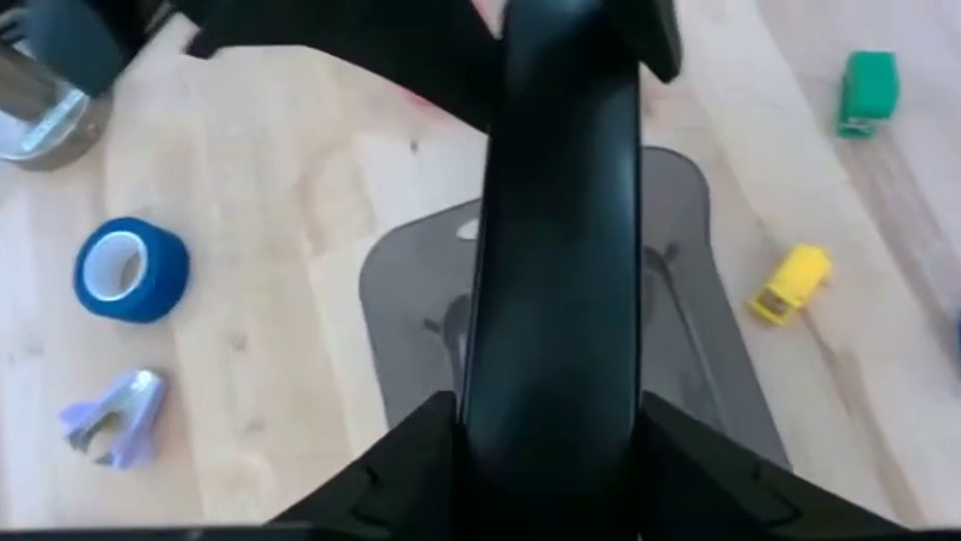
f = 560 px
(1) What's the actual width across the blue tape roll at (135,299)?
Solution: 2.6 inches
(2) what depth is the blue tape roll at (135,299) at
Solution: 12.5 inches
